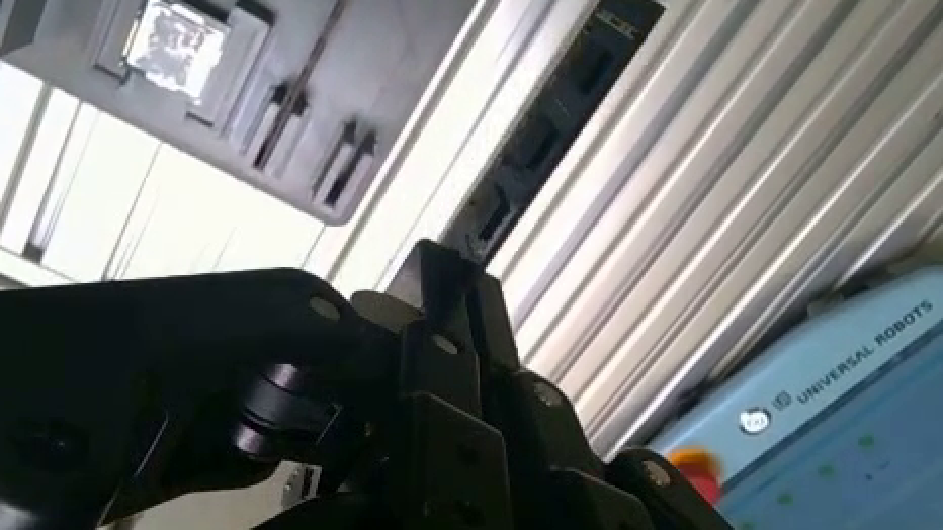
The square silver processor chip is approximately 4 cm in width.
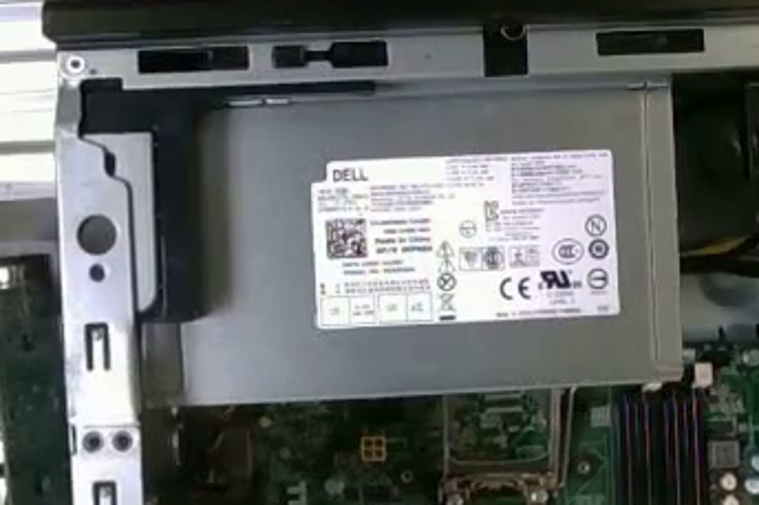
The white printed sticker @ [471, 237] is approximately 4 cm in width.
